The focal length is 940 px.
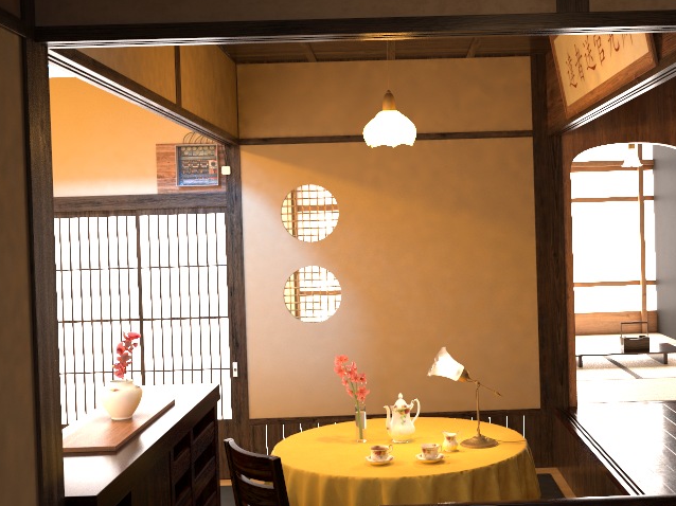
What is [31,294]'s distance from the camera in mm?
2982

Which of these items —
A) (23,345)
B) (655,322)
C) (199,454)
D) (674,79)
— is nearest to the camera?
(23,345)

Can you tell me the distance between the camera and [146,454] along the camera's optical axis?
380 cm

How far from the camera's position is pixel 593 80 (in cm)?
500

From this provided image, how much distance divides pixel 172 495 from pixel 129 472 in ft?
2.42

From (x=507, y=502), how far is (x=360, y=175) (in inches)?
164

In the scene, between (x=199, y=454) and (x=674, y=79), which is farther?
(x=674, y=79)

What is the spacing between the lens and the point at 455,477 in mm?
4264

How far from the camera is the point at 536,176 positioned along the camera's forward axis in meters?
6.78

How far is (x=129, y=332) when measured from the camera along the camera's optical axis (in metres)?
4.53

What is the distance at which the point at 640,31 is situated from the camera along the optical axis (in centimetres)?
299

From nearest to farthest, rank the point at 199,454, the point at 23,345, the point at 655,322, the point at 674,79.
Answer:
the point at 23,345, the point at 199,454, the point at 674,79, the point at 655,322

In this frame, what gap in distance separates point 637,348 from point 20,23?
7.21 metres

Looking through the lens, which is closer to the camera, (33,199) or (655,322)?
(33,199)

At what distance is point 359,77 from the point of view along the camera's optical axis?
6.85 m

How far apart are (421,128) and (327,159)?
2.35ft

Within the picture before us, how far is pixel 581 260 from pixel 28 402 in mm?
13113

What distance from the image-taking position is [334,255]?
6898 mm

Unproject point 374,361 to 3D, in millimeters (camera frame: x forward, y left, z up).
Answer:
(6906, -271, -797)

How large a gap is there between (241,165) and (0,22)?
13.6ft

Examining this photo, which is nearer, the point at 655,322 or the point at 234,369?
the point at 234,369

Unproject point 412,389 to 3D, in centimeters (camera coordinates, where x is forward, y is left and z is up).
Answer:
(689, -55, -100)

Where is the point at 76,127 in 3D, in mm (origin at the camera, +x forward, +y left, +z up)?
(6985, 1886, 913)
